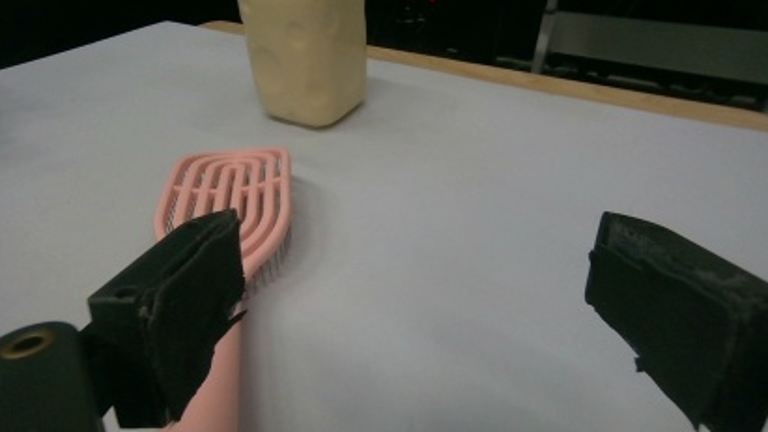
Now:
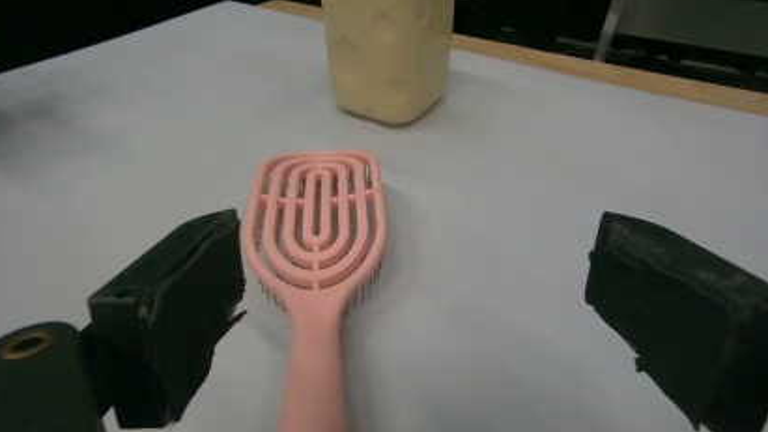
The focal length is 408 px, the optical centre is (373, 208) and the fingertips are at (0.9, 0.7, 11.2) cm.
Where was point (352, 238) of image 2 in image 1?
[257, 220]
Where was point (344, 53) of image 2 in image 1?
[264, 61]
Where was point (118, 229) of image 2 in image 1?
[39, 231]
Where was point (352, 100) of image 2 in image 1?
[276, 105]
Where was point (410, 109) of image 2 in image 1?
[330, 111]
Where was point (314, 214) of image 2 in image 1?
[225, 201]
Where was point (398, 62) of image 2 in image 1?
[313, 67]
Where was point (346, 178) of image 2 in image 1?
[258, 170]
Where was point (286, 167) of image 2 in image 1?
[203, 163]
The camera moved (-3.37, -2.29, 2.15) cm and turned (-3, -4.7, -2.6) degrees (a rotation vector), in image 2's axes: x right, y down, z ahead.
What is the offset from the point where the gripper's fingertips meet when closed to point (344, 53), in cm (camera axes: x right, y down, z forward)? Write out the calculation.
In image 1: (264, 61)
Lens distortion: small
Without the rotation = (264, 61) rotated by (3, 4.7, 2.6) degrees = (305, 35)
Parallax in x = 305 - 344 = -39 px
Pixels from centre = 305 - 373 = -68 px
Depth = (focal length * move right - pixels from centre * move ahead) / parallax = (408 * (-3.37) - (-68) * 2.15) / (-39) = (-1374.96 - (-146.2)) / (-39) = -1228.76 / (-39) = 31.5 cm
Right of the camera = (x - centre x) * depth / focal length = (344 - 373) * 31.5 / 408 = -2.2 cm
Down from the camera = (y - centre y) * depth / focal length = (53 - 208) * 31.5 / 408 = -12.0 cm
Offset = (right, down, depth) - fingertips = (-2.2, -12.0, 31.5) - (0.9, 0.7, 11.2) = (-3.1, -12.7, 20.3) cm
Would the fingertips close on that exact spot? no
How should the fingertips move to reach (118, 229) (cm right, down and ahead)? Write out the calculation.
In image 1: (39, 231)
Lens distortion: small
Without the rotation = (39, 231) rotated by (3, 4.7, 2.6) degrees = (91, 195)
Parallax in y = 195 - 229 = -34 px
Pixels from centre = 195 - 208 = -13 px
Depth = (focal length * move down - pixels from centre * move ahead) / parallax = (408 * (-2.29) - (-13) * 2.15) / (-34) = (-934.32 - (-27.95)) / (-34) = -906.37 / (-34) = 26.7 cm
Right of the camera ≈ -16.9 cm
Down from the camera ≈ 1.3 cm
Offset = (right, down, depth) - fingertips = (-16.9, 1.3, 26.7) - (0.9, 0.7, 11.2) = (-17.8, 0.6, 15.5) cm
Would the fingertips close on that exact spot? no
